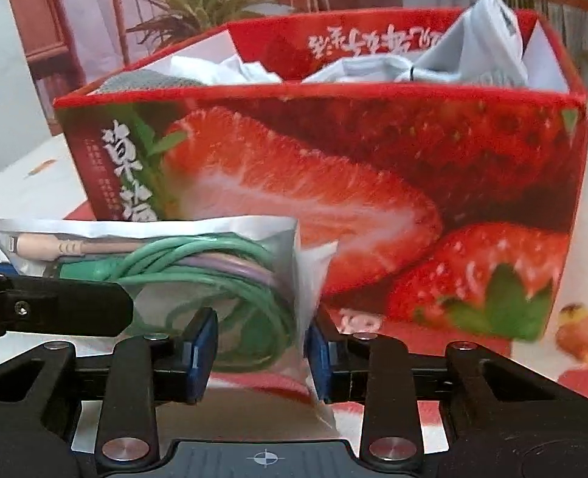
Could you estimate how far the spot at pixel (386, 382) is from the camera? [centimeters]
8.0 cm

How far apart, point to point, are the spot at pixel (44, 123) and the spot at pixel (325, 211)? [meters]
1.039 m

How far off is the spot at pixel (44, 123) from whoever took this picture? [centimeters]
98.8 cm

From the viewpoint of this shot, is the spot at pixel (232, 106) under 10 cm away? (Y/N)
N

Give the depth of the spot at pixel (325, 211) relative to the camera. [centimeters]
21.3 cm

